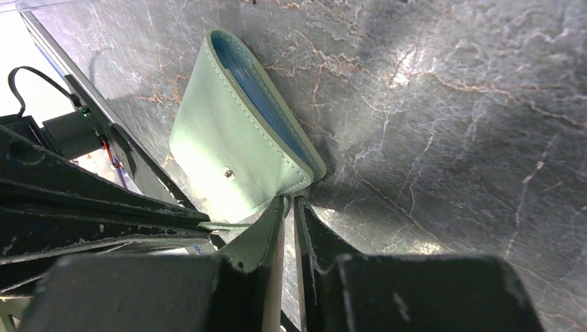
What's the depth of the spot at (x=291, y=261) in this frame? 0.200m
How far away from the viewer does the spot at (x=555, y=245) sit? 0.078m
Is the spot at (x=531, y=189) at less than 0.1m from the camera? yes
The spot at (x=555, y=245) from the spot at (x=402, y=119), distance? 0.052m
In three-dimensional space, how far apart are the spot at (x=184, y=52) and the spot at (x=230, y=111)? 0.067m
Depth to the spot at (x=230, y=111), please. 0.134m
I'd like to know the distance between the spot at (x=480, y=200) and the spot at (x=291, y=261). 0.137m
